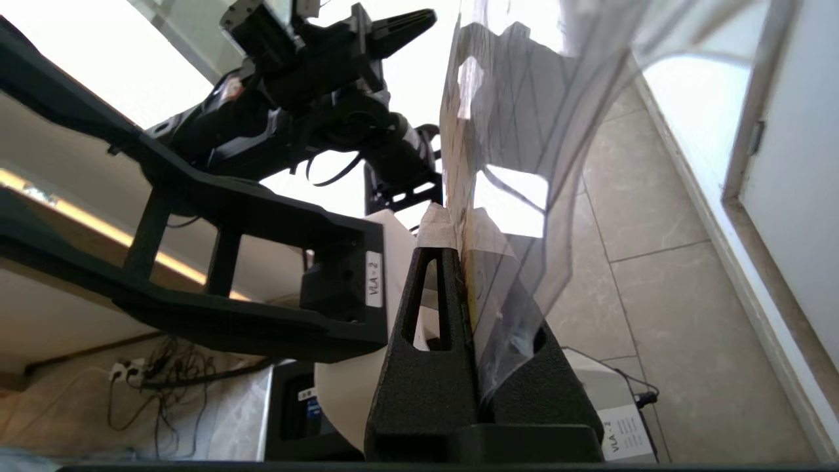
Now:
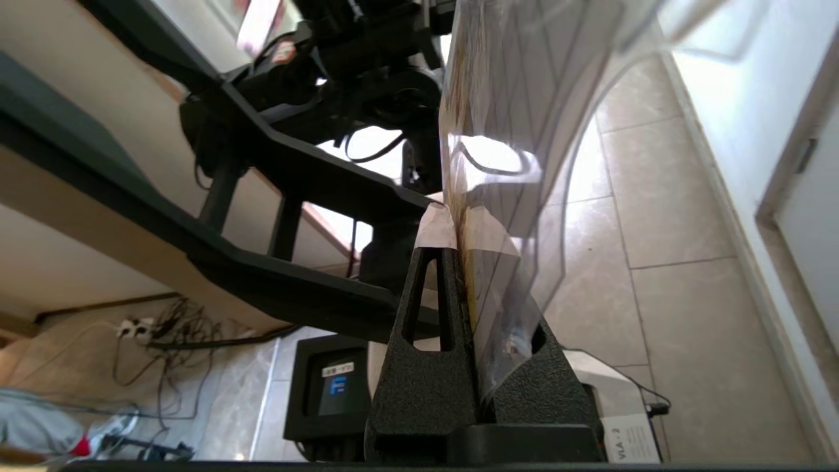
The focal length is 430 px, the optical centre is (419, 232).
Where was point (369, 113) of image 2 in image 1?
[323, 138]
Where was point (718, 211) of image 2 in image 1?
[688, 197]
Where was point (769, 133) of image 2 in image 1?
[723, 118]
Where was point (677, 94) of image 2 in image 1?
[638, 87]
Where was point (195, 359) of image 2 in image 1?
[189, 396]
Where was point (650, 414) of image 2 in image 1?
[640, 404]
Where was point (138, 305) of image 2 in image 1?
[129, 346]
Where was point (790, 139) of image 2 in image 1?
[741, 123]
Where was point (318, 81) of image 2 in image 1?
[270, 112]
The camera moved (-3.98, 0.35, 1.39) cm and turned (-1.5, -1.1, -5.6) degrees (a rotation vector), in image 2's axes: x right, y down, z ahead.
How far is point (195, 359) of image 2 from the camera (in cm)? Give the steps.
Same point in image 1: (189, 396)
Lens distortion: small
With the camera's turn undone = (189, 396) rotated by (1.5, 1.1, 5.6) degrees = (187, 359)
Parallax in x = 187 - 195 = -8 px, too small to triangulate
Estimated depth ≈ 189.4 cm
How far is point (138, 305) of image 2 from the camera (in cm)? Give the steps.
Same point in image 1: (129, 346)
Lens distortion: small
With the camera's turn undone = (129, 346) rotated by (1.5, 1.1, 5.6) degrees = (133, 305)
Parallax in x = 133 - 138 = -5 px, too small to triangulate
Estimated depth ≈ 228.9 cm
